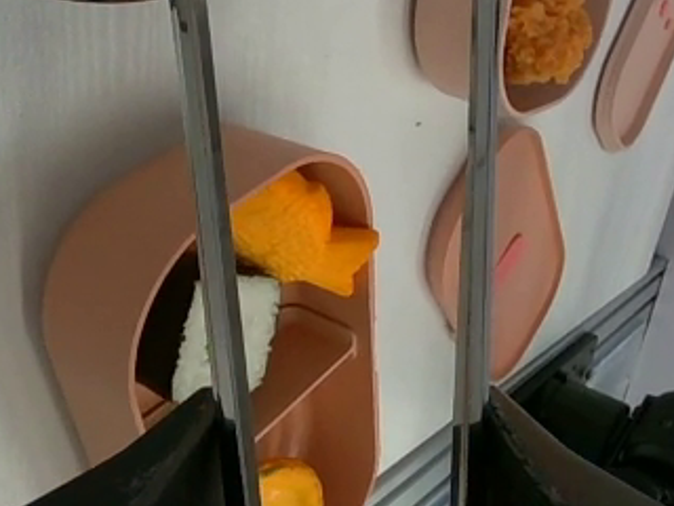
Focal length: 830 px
How far into the scene is the spot at pixel (148, 30), counting from the camera? Tell me briefly.
Answer:
The depth is 22.3 centimetres.
How far into the scene is the spot at pixel (20, 414), counting from the camera? Tell me briefly.
Answer:
The depth is 23.1 centimetres.
How far into the scene is the spot at pixel (622, 11), counting from the camera? Tell me briefly.
Answer:
The depth is 50.8 centimetres.
How far into the scene is the spot at pixel (630, 283), counting from the camera? Tell me briefly.
Answer:
The depth is 78.1 centimetres.
How far into the scene is the spot at pixel (430, 285), counting from the camera? Tell me briefly.
Answer:
The depth is 41.9 centimetres.
How far into the scene is the spot at pixel (397, 294), counting from the camera? Tell me briefly.
Answer:
The depth is 39.4 centimetres.
Work out how far the spot at pixel (635, 458) is from the camera's viewpoint. Tell me briefly.
Answer:
Depth: 55.9 centimetres.
The spot at pixel (148, 30) to the spot at pixel (635, 458), how far? Tell me briefly.
Answer:
Around 46.8 centimetres, point to point.
